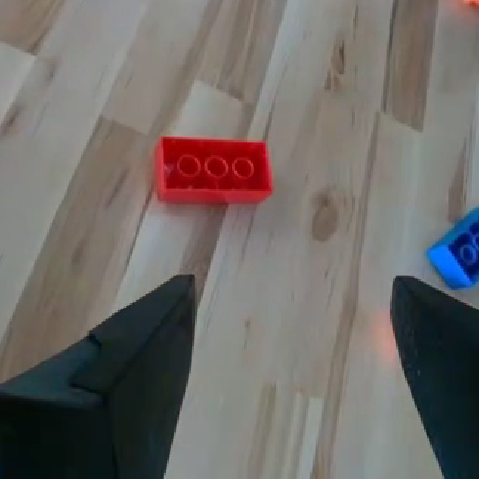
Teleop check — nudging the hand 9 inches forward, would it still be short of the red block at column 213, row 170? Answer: no
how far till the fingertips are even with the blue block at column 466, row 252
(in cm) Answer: 20.7 centimeters
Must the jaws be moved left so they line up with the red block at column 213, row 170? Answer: yes
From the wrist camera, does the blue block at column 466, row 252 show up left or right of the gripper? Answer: right
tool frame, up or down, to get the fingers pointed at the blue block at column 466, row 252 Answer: down
